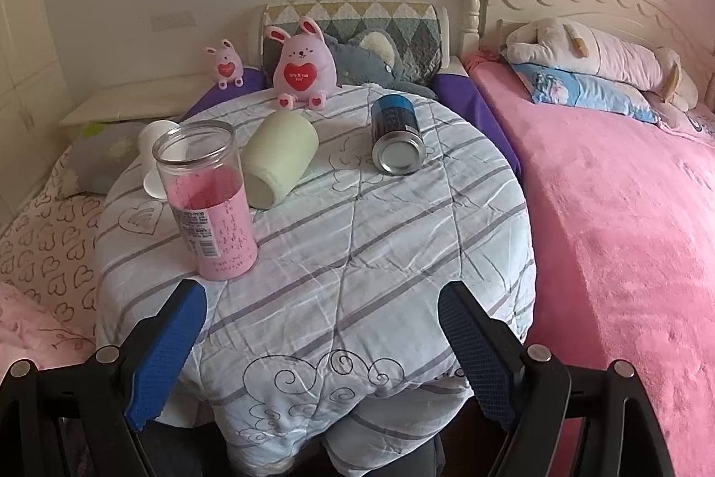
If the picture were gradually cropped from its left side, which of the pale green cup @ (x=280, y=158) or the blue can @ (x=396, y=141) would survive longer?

the blue can

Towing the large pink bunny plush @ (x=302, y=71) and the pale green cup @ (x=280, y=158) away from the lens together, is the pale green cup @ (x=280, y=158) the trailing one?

yes

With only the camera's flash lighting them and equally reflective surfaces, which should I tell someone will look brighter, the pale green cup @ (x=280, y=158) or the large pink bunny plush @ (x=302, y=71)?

the pale green cup

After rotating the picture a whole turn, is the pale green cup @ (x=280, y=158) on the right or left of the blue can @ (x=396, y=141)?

left

